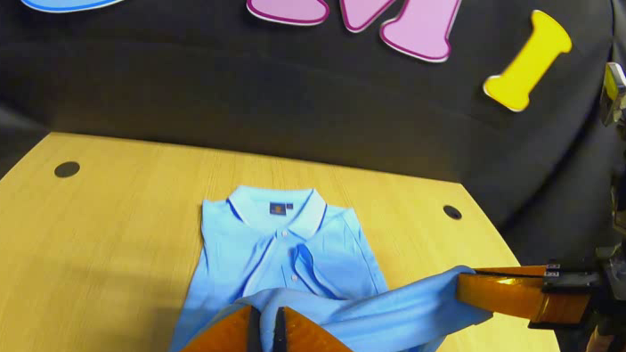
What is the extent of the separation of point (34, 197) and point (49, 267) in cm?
17.8

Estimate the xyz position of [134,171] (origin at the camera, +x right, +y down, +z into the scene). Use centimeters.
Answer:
(-32.6, -1.2, 44.9)

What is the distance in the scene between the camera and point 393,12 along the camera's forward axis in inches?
13.91

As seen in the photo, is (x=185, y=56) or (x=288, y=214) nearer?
(x=185, y=56)

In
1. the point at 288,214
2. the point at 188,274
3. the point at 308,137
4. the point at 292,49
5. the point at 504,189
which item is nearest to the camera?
the point at 188,274

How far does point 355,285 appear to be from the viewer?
1.243 feet

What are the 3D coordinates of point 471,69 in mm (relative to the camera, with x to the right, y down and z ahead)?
(309, -226, 448)

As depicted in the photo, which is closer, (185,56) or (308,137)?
(185,56)

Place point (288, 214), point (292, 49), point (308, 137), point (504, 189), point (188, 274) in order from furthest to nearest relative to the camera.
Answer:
point (504, 189)
point (308, 137)
point (288, 214)
point (292, 49)
point (188, 274)

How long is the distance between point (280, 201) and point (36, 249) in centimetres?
41.4

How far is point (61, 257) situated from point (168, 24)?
40.6 centimetres

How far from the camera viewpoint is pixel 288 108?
0.49 metres

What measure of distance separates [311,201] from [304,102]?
197 mm

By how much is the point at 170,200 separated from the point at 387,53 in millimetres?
447

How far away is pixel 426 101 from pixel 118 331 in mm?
630

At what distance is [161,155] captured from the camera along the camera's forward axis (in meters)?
0.51

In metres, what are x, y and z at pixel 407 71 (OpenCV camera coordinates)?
(0.168, -0.202, 0.444)

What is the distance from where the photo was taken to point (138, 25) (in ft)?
0.99

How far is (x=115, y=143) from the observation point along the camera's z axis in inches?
19.57

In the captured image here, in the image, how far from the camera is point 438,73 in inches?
17.80

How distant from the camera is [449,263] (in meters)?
0.48

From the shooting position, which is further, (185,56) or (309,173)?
(309,173)

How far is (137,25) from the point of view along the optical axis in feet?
0.98
